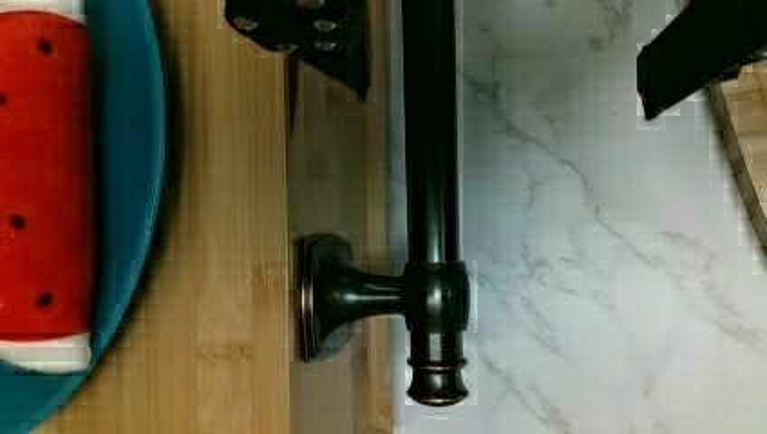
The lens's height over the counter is 0.31 m.
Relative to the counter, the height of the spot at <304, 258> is 0.11 m.
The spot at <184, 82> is 0.13 m above the counter.
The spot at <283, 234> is 0.13 m above the counter.
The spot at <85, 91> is 0.16 m above the counter.
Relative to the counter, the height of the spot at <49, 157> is 0.17 m.
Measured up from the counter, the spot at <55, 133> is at 0.17 m.
